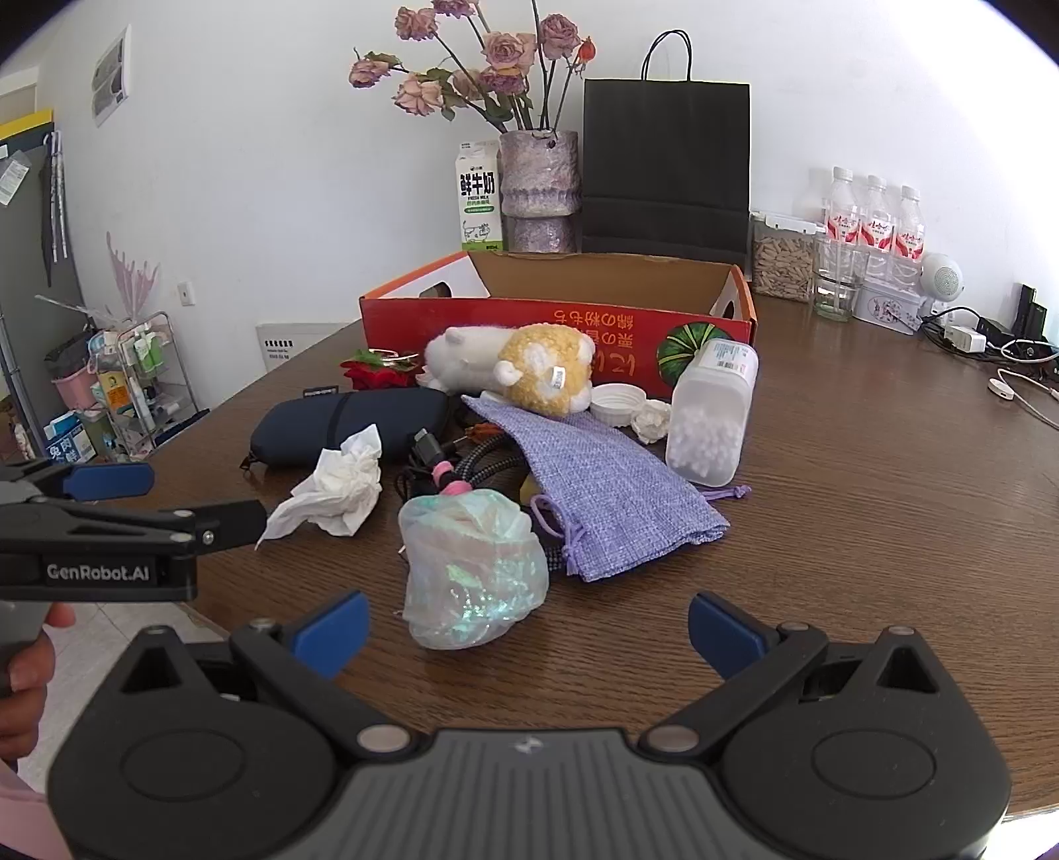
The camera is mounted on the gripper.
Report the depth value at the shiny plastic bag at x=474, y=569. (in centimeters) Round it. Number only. 17
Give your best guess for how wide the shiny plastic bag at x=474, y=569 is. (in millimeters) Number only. 54
